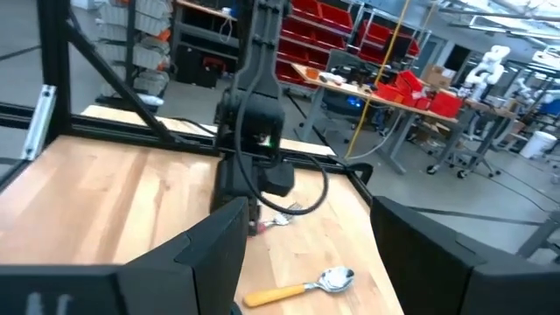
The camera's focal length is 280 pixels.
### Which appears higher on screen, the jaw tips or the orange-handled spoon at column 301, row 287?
The jaw tips

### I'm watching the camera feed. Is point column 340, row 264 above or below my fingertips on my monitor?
Below

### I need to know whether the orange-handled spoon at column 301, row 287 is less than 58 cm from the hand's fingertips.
Yes

